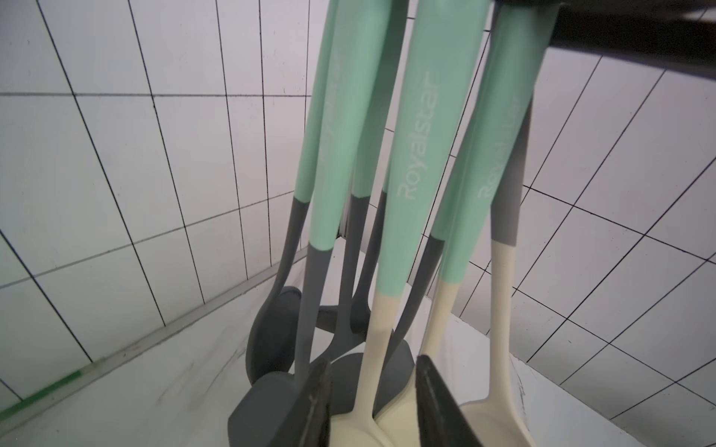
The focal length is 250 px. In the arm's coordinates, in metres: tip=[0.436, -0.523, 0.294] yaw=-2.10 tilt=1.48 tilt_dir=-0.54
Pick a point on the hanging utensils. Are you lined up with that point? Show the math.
Hanging utensils: pixel (333, 154)
Spot straight below the gripper: below the image
Error right in the image ~ -0.024 m
Error up in the image ~ 0.030 m
Image right, in the arm's axes = (cos(yaw), sin(yaw)) = (cos(-2.10), sin(-2.10)) = (-0.505, -0.863)
Image up, in the arm's axes = (-sin(yaw), cos(yaw)) = (0.863, -0.505)
Move = error right * image right + error up * image up = -0.024 * (-0.505, -0.863) + 0.030 * (0.863, -0.505) = (0.038, 0.006) m
Target = tip + move = (0.436, -0.523) + (0.038, 0.006) = (0.474, -0.517) m
Distance to move = sqrt(0.038**2 + 0.006**2) = 0.038 m
Lined up (within 0.02 m)? 0.038 >= 0.02, so no
